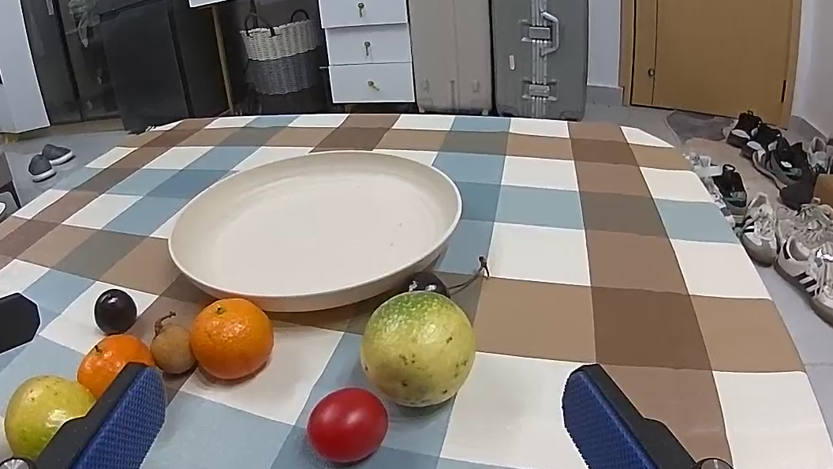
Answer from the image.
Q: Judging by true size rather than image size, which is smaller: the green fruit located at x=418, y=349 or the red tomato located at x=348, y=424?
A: The red tomato
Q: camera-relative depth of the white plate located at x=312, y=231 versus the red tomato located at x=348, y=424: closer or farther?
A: Farther
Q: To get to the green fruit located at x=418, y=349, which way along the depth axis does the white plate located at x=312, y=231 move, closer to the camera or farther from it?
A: Closer
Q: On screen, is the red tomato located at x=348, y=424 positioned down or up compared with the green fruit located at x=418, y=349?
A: Down
